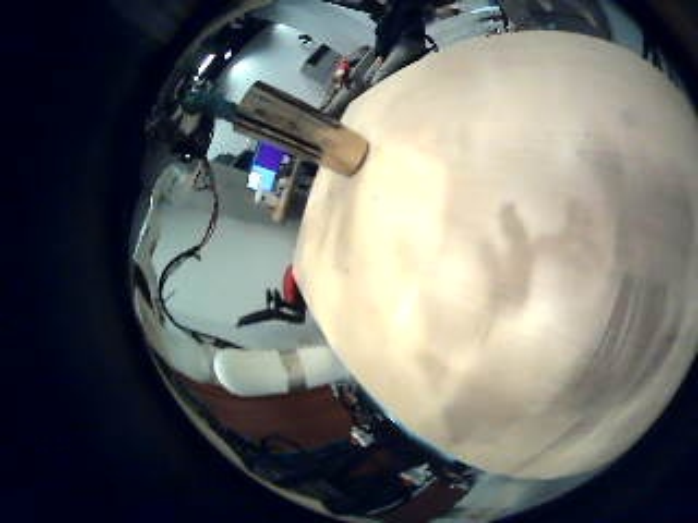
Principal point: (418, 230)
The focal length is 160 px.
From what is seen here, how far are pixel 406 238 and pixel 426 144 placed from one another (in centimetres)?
12.5

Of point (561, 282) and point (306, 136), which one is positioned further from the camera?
point (306, 136)

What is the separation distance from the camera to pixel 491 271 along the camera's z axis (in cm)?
12.8

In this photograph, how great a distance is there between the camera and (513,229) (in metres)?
0.12

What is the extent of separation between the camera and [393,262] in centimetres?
19.5

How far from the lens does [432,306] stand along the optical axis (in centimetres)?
15.4

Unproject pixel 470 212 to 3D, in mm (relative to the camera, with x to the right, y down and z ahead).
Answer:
(48, -17, 151)

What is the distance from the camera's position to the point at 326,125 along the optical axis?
0.804 ft

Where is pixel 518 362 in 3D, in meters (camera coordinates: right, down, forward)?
(0.079, 0.106, 0.094)

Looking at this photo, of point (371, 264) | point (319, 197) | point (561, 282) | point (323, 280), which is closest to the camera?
point (561, 282)

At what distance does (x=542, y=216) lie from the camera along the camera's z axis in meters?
0.11

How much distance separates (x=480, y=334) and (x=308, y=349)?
39.5cm

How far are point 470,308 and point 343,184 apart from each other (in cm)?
35.1

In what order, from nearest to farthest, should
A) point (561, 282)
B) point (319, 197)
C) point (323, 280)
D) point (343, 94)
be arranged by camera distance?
point (561, 282) → point (323, 280) → point (319, 197) → point (343, 94)

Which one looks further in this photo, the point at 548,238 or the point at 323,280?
the point at 323,280

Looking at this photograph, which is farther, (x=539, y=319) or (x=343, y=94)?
(x=343, y=94)

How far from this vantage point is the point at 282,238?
6.859 ft

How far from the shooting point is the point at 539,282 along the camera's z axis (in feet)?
0.34

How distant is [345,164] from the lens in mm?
302

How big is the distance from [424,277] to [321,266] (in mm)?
292

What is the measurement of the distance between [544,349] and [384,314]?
17.2 cm

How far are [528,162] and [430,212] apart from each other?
4.27 inches

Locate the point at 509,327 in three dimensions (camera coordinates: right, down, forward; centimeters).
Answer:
(7.2, 7.8, 10.8)
